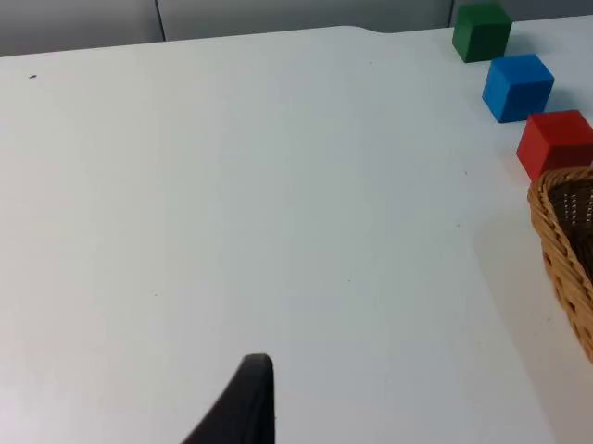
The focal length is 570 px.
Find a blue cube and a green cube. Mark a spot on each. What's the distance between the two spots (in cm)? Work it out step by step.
Blue cube: pixel (520, 82), depth ≈ 58.2 cm
Green cube: pixel (483, 27), depth ≈ 66.0 cm
Gap across the image ≈ 8.5 cm
Depth gap = 66.0 − 58.2 = 7.8 cm
Distance = √(gap across the image² + depth gap²) = √(8.5² + 7.8²) = 11.5 cm
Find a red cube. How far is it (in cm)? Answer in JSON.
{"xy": [557, 141], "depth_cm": 52.1}
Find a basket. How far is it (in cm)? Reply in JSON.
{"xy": [561, 196], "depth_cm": 47.1}
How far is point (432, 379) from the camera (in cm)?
42.2
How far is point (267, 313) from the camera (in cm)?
46.5
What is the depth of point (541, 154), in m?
0.532
